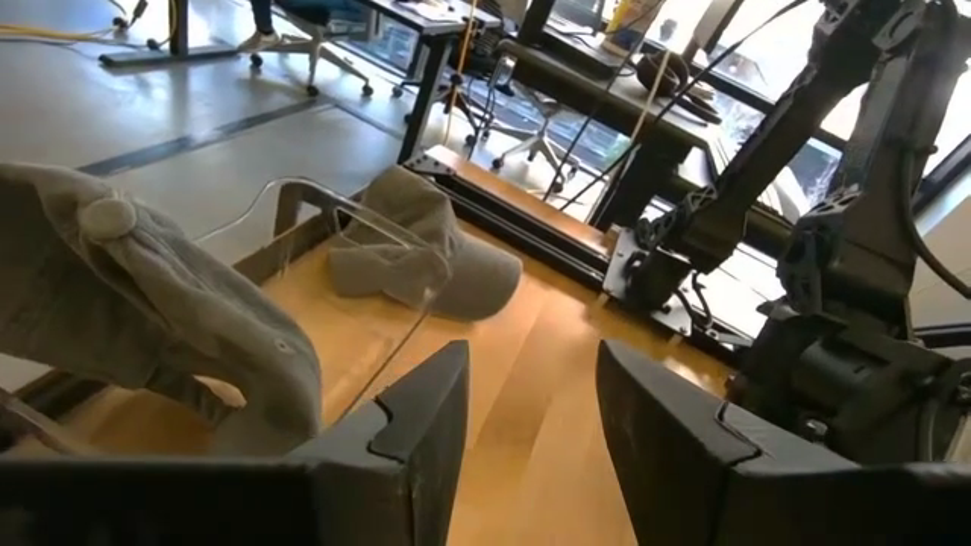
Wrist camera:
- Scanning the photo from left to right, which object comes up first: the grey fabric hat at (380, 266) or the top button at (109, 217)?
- The top button
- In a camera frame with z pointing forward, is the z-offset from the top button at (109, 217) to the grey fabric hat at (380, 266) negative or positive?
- Positive
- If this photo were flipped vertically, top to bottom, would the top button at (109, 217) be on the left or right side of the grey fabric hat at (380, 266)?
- Left
